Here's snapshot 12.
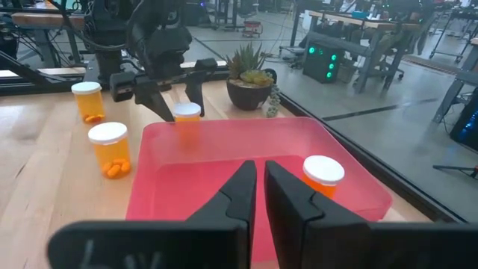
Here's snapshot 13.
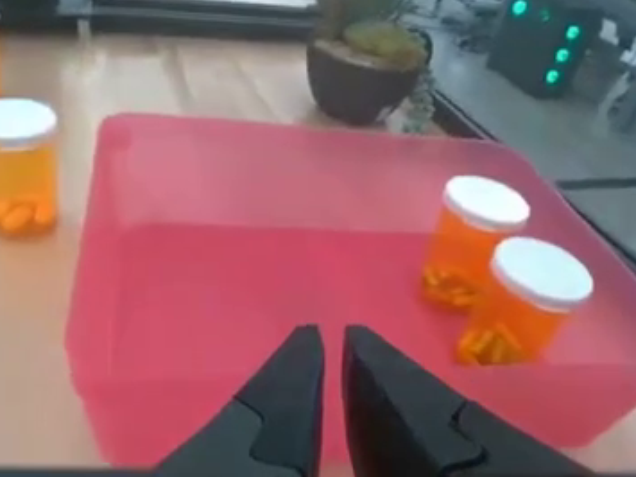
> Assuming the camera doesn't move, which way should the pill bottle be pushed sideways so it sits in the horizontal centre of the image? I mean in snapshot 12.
Right
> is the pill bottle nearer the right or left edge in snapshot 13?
Left
